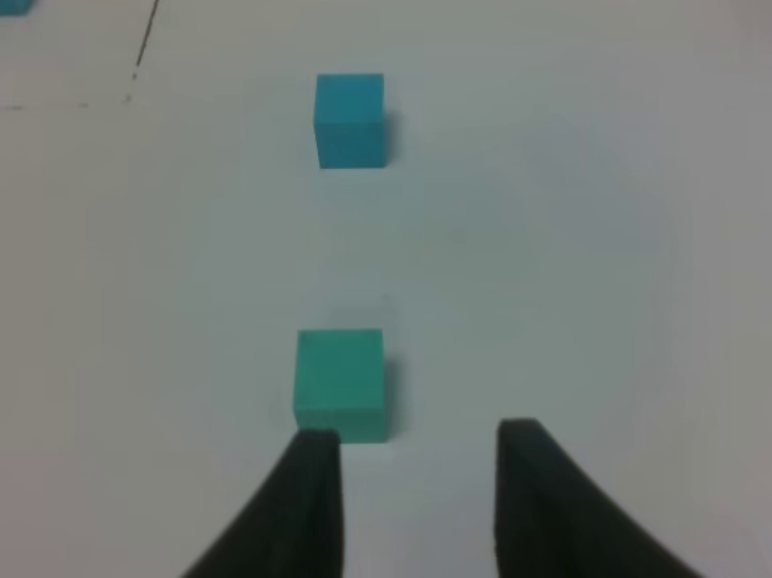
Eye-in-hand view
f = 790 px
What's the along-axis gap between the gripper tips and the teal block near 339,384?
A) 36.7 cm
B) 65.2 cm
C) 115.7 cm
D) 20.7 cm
D)

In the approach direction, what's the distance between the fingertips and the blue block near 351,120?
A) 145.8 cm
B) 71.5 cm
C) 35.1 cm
C)

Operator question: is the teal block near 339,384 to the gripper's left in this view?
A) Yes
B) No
A)

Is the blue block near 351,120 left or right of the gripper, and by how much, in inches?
Left 0.7 in

